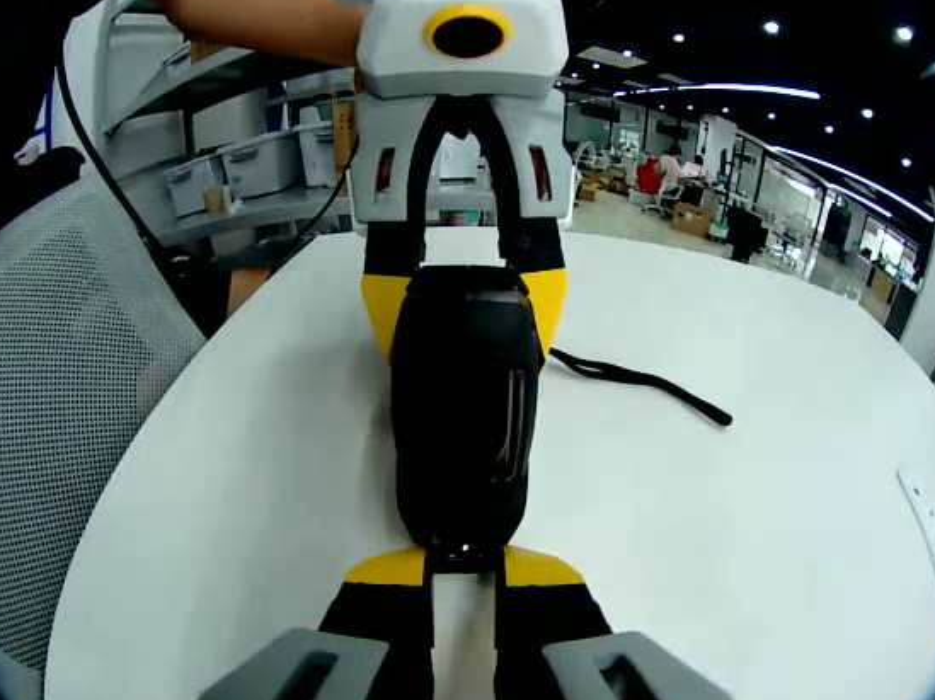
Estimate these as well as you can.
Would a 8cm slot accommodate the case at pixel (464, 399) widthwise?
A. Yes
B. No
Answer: A.
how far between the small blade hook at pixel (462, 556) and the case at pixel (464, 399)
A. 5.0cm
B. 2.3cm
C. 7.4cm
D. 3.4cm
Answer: A.
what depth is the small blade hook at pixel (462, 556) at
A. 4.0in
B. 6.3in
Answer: A.
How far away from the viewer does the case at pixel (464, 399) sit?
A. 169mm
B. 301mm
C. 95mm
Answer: C.
